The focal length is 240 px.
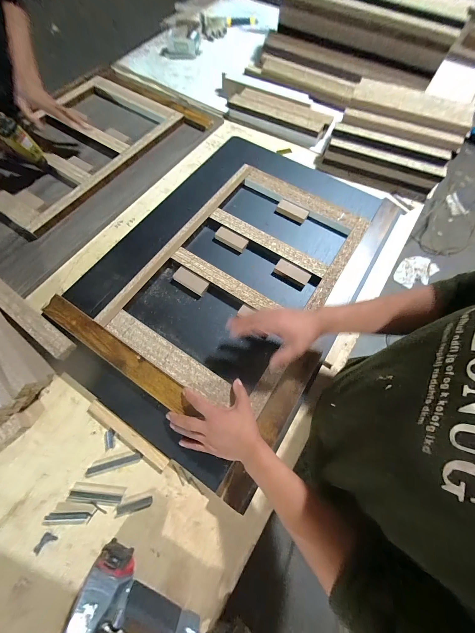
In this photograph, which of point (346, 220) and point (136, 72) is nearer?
point (346, 220)

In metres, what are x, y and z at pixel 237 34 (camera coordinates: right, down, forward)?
(-0.002, -1.179, 1.002)

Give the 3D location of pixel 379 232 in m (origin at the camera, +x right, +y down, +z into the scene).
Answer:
(0.353, -0.211, 0.606)

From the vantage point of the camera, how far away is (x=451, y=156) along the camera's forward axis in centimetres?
66.9

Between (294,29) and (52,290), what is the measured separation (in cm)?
122.2

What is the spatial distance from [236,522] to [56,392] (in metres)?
0.407

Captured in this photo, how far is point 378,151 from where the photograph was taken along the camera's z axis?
0.680 meters

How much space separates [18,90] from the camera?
2.002 ft

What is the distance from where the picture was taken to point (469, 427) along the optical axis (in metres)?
0.162

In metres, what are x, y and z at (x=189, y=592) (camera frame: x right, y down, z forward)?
(-0.072, 0.413, 0.364)

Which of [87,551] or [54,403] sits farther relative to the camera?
[54,403]

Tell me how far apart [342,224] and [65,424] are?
2.459ft

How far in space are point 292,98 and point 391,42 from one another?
398mm

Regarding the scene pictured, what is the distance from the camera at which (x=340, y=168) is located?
72.0 centimetres

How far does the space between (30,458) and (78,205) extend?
0.559 m

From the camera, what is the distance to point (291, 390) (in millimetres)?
447

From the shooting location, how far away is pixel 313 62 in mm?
868

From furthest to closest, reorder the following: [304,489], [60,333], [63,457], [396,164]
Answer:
[396,164], [60,333], [63,457], [304,489]

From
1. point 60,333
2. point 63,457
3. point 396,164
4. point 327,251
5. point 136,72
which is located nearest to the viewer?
point 63,457

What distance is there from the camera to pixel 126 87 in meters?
0.808

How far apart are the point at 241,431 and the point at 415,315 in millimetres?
310

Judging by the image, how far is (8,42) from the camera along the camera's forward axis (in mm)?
582
